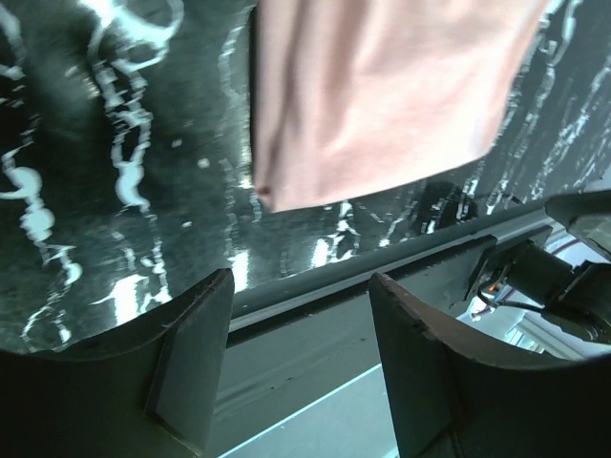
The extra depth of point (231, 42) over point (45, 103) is 0.025 m.
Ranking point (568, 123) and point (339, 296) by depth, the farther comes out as point (568, 123).
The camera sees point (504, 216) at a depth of 0.431 m.
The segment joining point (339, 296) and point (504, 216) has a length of 0.259 m.
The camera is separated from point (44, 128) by 0.120 m.
